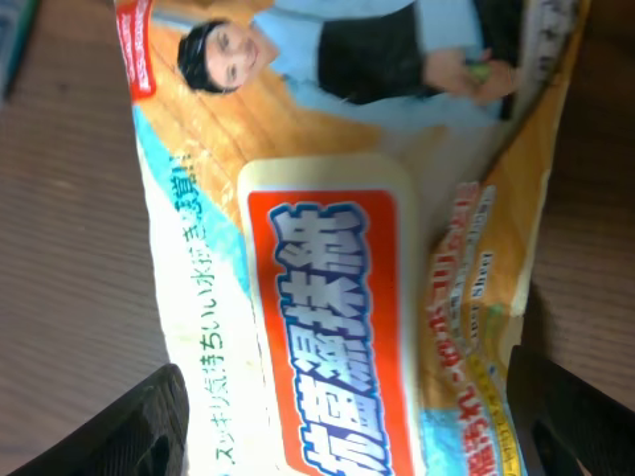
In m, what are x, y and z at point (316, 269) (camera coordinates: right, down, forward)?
(0.000, 0.007, 0.100)

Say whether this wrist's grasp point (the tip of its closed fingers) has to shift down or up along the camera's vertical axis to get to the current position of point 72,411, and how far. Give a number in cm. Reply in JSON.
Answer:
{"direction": "down", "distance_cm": 4.2}

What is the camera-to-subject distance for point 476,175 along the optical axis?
0.092m

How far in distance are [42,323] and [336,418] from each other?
5.63 inches

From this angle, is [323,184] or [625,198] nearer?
[323,184]

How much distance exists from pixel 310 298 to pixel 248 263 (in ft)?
0.059

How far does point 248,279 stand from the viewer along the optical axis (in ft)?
0.355

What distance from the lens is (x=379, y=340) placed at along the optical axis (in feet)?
0.325

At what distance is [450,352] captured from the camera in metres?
0.101

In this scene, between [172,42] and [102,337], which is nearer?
[172,42]

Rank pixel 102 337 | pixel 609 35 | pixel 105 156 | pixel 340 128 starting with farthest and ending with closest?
pixel 102 337 > pixel 105 156 > pixel 609 35 > pixel 340 128

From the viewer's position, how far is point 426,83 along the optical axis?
0.285 feet

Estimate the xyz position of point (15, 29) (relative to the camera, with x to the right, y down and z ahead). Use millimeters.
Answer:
(-102, -70, 147)

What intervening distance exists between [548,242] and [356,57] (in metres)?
0.083

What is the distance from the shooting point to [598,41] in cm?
11.3

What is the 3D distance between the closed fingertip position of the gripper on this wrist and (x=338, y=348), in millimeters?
11

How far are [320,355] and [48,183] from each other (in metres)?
0.131

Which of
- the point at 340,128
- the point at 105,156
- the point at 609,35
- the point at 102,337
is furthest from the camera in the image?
the point at 102,337

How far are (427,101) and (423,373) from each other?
0.061 m

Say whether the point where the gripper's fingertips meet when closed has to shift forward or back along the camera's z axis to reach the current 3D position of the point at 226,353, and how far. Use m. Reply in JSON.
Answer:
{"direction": "forward", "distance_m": 0.022}

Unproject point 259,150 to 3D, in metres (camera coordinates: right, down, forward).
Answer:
(-0.013, -0.020, 0.099)

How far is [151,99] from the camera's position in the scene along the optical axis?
11.1cm

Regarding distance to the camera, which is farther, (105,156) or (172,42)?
(105,156)

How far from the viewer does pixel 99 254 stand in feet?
0.554

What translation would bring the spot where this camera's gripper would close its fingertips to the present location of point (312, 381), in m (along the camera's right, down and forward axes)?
(-0.005, 0.002, 0.013)

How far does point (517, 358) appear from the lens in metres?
0.089

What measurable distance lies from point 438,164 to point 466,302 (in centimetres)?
3.5
